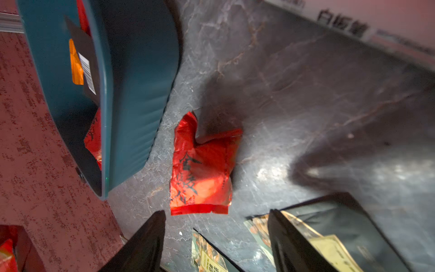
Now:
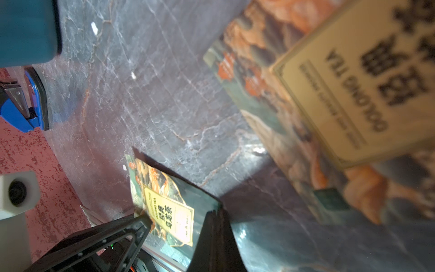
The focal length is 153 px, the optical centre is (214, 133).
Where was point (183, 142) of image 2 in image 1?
[228, 240]
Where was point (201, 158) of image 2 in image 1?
[238, 251]
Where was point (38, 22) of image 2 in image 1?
[143, 161]
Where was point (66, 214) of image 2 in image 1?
[109, 243]
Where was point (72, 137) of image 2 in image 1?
[133, 197]
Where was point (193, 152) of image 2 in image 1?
[234, 247]
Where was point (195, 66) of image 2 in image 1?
[238, 218]
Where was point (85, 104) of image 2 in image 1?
[155, 191]
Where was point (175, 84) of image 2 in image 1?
[226, 218]
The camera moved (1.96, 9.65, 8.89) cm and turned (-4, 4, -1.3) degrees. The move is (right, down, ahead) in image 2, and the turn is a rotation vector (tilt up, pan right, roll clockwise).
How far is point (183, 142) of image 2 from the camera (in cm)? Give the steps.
In image 1: (228, 240)
Lens distortion: small, but non-square pixels can throw off triangulation
Depth ≈ 9.3 cm
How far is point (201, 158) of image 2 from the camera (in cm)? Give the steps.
In image 1: (238, 251)
Lens distortion: small, but non-square pixels can throw off triangulation
Depth ≈ 8.9 cm
